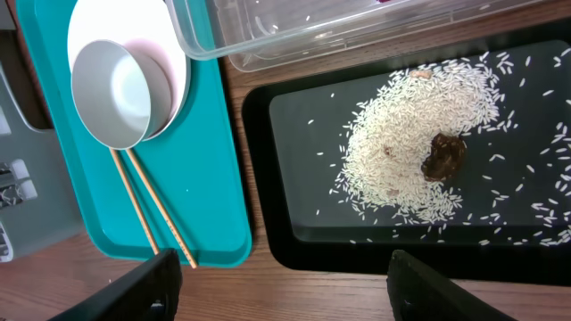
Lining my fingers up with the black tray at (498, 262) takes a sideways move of 18.8cm to the right.
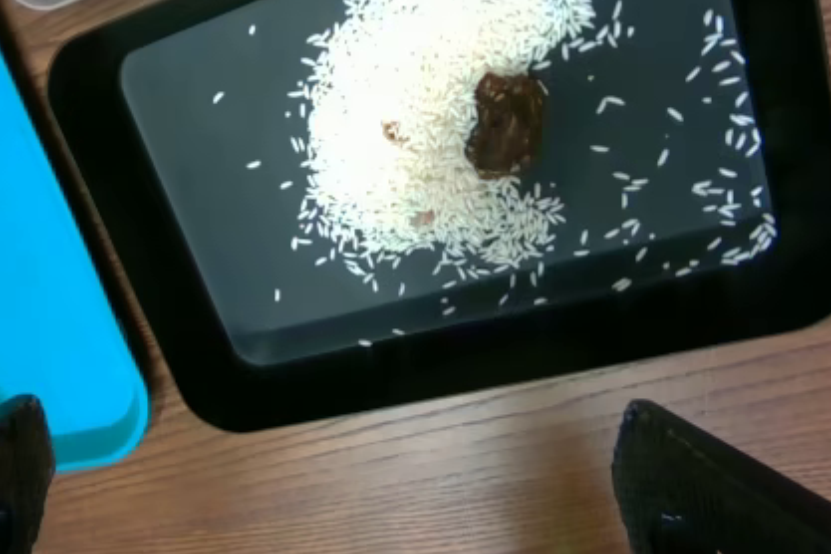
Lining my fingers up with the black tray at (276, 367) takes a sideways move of 2.8cm to the left.
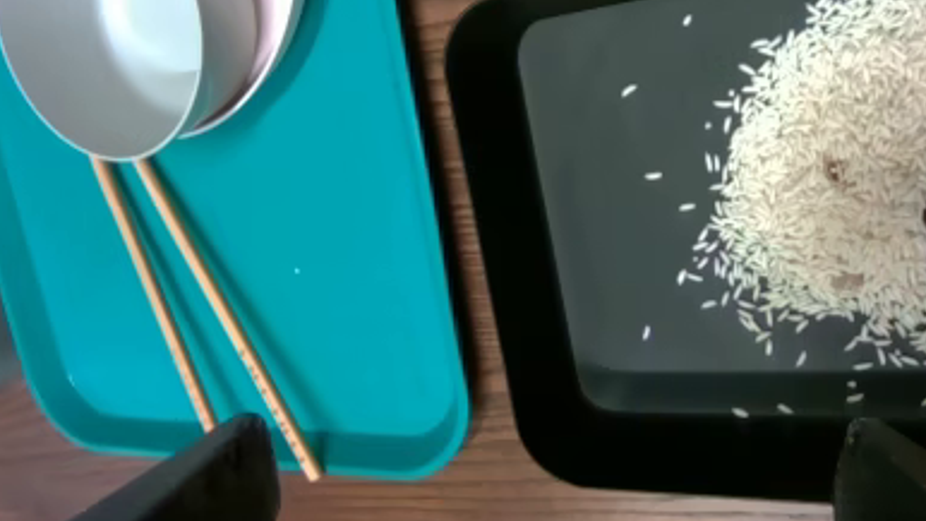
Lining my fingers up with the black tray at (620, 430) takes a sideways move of 2.7cm to the right.
